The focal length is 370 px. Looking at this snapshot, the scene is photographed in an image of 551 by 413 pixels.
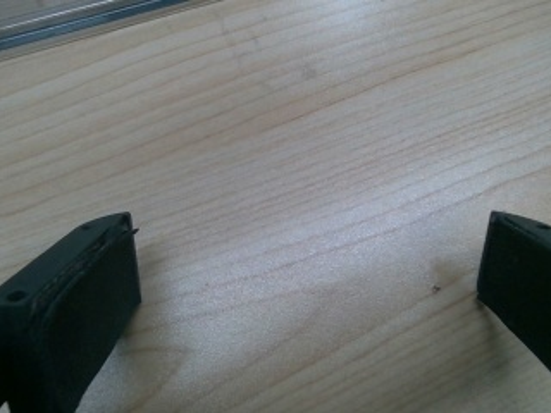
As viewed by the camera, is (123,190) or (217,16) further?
(217,16)

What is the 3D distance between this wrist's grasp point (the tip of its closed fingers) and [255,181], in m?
0.020

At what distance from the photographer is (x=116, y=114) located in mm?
121

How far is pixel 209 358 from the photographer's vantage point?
0.092m

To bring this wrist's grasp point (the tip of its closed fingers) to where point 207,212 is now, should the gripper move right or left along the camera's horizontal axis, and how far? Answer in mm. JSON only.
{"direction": "left", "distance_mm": 28}

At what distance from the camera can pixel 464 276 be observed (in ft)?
0.336

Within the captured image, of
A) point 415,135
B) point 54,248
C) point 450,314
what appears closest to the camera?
point 54,248

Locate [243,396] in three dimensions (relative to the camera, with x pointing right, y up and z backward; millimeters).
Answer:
(-8, -46, -89)

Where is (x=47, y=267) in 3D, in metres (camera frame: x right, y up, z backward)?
(-0.038, -0.010, -0.061)

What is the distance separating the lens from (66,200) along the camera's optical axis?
0.356 ft

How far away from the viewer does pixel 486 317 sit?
0.322 ft

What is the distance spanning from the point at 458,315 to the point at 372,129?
0.061 meters

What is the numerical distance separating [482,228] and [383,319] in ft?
0.135

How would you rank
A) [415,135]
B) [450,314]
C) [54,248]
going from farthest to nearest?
[415,135], [450,314], [54,248]

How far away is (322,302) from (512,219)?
0.048 meters

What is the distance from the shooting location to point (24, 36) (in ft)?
0.435

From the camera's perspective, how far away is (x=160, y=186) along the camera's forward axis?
11.1cm

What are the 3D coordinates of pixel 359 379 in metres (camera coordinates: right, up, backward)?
(0.020, -0.042, -0.091)

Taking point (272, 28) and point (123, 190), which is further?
point (272, 28)

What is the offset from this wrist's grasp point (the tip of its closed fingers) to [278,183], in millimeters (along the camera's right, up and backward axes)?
(-7, 13, 0)

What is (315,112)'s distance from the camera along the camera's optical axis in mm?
124

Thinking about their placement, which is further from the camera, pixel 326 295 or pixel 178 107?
pixel 178 107

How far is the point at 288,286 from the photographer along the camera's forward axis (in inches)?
3.94

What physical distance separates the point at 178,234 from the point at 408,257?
6.5cm

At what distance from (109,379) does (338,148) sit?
3.55 inches

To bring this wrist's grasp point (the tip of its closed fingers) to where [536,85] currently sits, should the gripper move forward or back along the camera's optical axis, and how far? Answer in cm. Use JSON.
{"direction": "forward", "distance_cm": 1.8}
